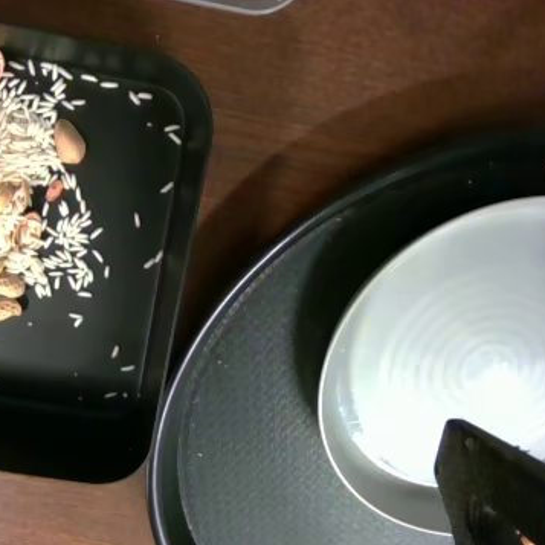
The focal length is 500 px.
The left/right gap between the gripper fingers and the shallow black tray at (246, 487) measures 27mm to the right.
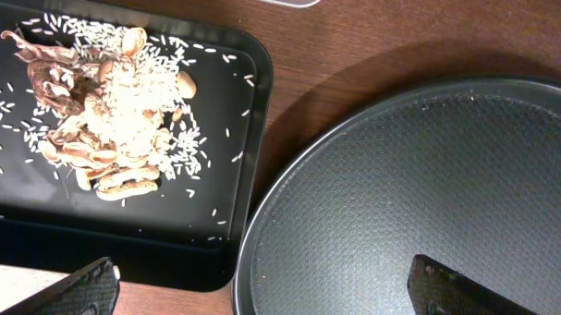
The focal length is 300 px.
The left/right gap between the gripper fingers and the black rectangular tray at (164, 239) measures 87mm to the left.
